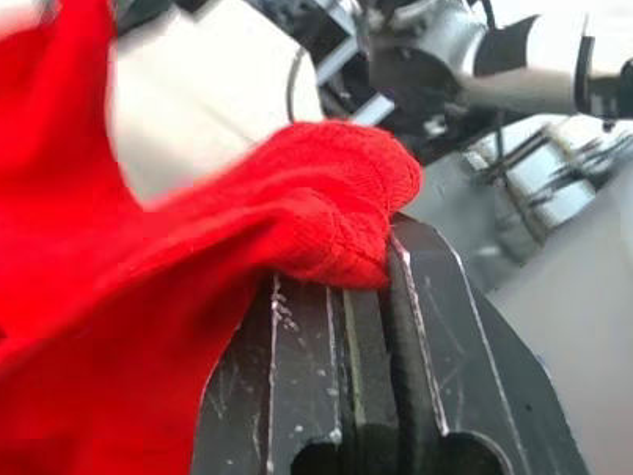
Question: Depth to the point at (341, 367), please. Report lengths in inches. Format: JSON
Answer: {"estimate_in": 2.5}

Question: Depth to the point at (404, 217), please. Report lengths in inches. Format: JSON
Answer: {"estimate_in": 3.1}

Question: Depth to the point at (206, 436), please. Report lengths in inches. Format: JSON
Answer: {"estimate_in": 2.3}

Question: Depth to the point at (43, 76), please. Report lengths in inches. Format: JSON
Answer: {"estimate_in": 7.4}

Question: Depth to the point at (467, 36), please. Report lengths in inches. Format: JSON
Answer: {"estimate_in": 15.6}

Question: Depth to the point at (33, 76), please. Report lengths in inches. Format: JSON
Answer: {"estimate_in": 7.5}

